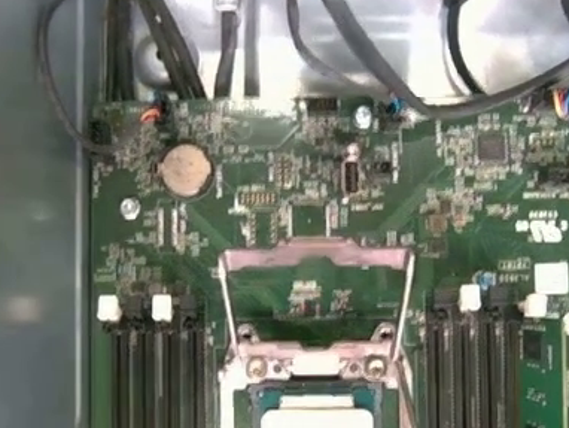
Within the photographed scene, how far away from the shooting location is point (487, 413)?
0.22 meters

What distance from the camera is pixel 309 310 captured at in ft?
0.76

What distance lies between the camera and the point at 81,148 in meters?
0.24

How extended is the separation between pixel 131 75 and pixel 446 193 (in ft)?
0.47

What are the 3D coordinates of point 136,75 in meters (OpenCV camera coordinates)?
(-0.065, -0.060, 0.266)

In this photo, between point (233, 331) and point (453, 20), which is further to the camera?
point (453, 20)

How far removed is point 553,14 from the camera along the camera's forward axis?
0.852 ft

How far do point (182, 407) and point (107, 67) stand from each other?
0.484 feet

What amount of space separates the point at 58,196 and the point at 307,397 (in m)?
0.12

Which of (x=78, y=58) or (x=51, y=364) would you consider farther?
(x=78, y=58)

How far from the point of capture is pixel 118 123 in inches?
9.72

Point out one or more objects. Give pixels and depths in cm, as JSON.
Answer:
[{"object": "cpu cover", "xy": [315, 248], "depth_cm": 22.7}]

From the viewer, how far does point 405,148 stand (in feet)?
0.79

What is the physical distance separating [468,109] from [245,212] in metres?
0.10

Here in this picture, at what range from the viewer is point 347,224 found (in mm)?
237

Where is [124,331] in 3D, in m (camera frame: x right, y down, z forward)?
(-0.063, 0.046, 0.230)

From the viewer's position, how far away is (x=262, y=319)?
233 millimetres

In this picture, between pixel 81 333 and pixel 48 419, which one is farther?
pixel 81 333
